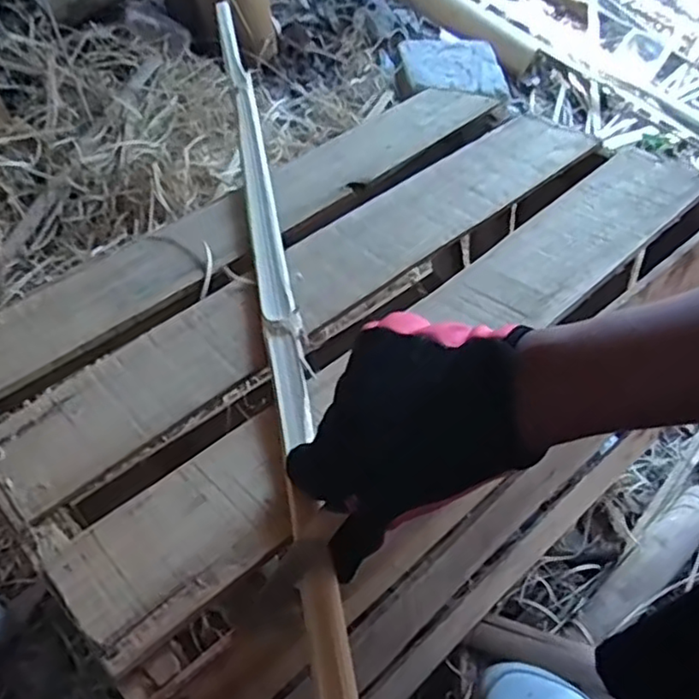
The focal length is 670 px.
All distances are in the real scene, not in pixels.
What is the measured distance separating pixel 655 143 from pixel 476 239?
65.4cm

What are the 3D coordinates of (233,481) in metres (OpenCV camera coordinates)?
(-0.070, 0.081, 0.407)

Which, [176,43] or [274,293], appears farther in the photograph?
[176,43]

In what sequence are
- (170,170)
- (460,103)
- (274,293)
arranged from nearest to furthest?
1. (274,293)
2. (460,103)
3. (170,170)

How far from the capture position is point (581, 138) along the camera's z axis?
2.086 ft

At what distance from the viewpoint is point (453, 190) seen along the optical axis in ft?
1.970

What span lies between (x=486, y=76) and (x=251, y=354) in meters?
1.002

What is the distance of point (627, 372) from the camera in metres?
0.294

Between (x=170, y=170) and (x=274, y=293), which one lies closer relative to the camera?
(x=274, y=293)

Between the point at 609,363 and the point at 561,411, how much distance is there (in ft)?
0.103

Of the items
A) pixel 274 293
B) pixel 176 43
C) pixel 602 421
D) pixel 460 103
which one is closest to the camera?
pixel 602 421

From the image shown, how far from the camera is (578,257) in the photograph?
0.517 metres

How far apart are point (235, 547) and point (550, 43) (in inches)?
56.99

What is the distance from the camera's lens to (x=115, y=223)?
3.227 ft

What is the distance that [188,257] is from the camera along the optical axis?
1.880ft

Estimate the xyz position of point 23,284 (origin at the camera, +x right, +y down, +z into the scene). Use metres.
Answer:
(-0.420, -0.082, 0.901)

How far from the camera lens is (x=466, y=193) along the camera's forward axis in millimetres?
594

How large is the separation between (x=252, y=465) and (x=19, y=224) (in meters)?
0.741

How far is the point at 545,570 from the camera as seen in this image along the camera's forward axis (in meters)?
0.754

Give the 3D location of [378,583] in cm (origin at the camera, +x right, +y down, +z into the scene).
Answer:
(1.9, 15.4, 43.0)

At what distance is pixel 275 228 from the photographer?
571 millimetres

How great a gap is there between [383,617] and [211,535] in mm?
167

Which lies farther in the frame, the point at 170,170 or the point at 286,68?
the point at 286,68
